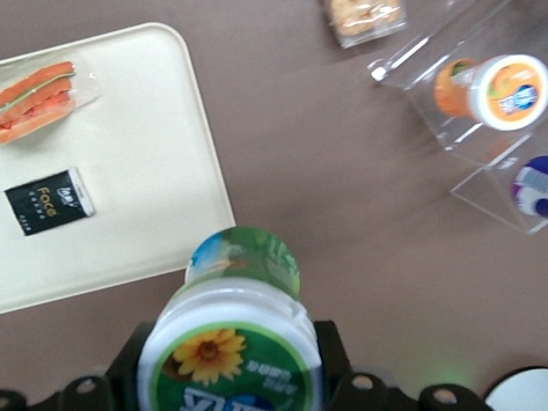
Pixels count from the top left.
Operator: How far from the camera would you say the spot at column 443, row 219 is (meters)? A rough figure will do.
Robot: 0.53 meters
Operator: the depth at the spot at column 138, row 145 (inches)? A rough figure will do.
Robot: 19 inches
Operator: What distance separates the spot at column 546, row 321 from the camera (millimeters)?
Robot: 579 millimeters
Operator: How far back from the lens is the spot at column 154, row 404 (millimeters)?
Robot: 126 millimeters
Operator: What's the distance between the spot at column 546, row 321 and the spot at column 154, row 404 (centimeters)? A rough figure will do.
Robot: 60 centimeters
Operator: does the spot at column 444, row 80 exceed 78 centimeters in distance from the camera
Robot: no
